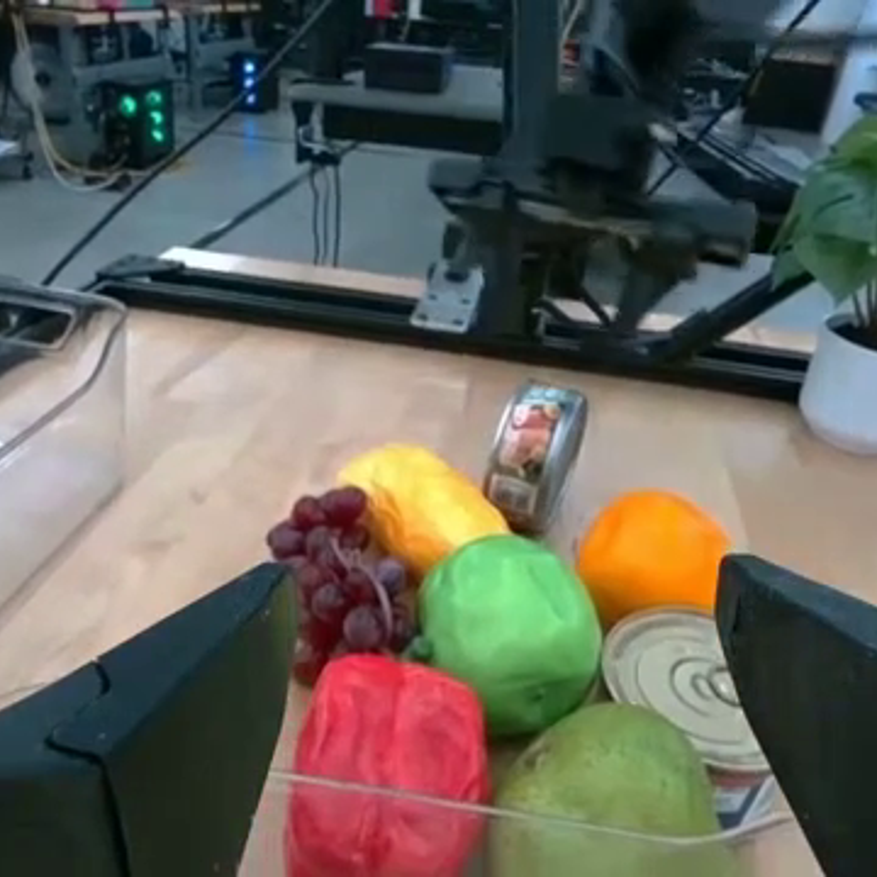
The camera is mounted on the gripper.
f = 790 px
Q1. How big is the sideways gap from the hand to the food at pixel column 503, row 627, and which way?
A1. 1.7 centimeters to the right

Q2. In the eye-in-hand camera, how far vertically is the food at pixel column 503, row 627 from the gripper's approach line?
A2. 11.3 centimeters down

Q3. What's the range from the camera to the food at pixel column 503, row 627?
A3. 30.2 centimeters

